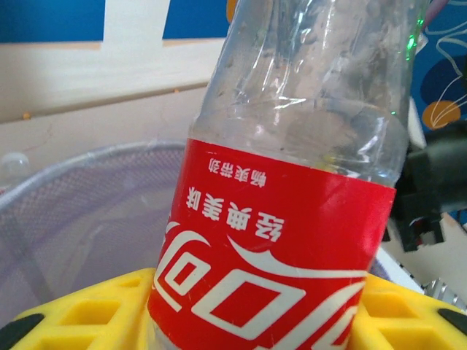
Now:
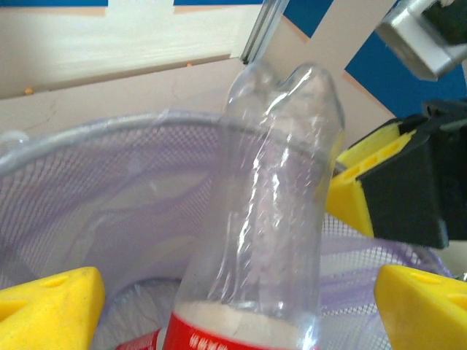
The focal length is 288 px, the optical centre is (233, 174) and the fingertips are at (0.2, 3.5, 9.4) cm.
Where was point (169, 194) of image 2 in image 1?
[157, 206]
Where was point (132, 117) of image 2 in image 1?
[128, 144]
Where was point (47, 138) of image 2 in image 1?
[64, 162]
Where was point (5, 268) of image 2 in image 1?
[22, 267]
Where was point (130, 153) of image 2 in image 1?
[125, 172]
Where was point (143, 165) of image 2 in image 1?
[136, 182]
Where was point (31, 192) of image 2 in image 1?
[49, 203]
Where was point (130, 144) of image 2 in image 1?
[126, 165]
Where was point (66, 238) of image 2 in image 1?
[68, 244]
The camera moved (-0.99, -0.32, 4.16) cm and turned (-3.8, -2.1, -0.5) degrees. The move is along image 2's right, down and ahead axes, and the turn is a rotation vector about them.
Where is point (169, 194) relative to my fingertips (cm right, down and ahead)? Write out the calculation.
Match in image 1: (157, 206)
Lens distortion: small
Without the rotation = (157, 206) rotated by (3.8, 2.1, 0.5) degrees = (168, 186)
Shift in y = 186 − 194 = -8 px, too small to triangulate
Estimated depth ≈ 20.9 cm
Right of the camera = (x − centre x) × depth ÷ focal length = (169 − 233) × 20.9 ÷ 288 = -4.6 cm
Down from the camera = (y − centre y) × depth ÷ focal length = (194 − 174) × 20.9 ÷ 288 = 1.5 cm
Offset = (right, down, depth) − fingertips = (-4.6, 1.5, 20.9) − (0.2, 3.5, 9.4) = (-4.8, -2.0, 11.5) cm
Between the fingers? no
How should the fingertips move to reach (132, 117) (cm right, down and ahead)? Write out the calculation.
Match in image 1: (128, 144)
Lens distortion: small
Without the rotation = (128, 144) rotated by (3.8, 2.1, 0.5) degrees = (139, 124)
Shift in x = 139 − 132 = 7 px, too small to triangulate
Estimated depth ≈ 14.6 cm
Right of the camera = (x − centre x) × depth ÷ focal length = (132 − 233) × 14.6 ÷ 288 = -5.1 cm
Down from the camera = (y − centre y) × depth ÷ focal length = (117 − 174) × 14.6 ÷ 288 = -2.9 cm
Offset = (right, down, depth) − fingertips = (-5.1, -2.9, 14.6) − (0.2, 3.5, 9.4) = (-5.3, -6.4, 5.2) cm
Between the fingers? no
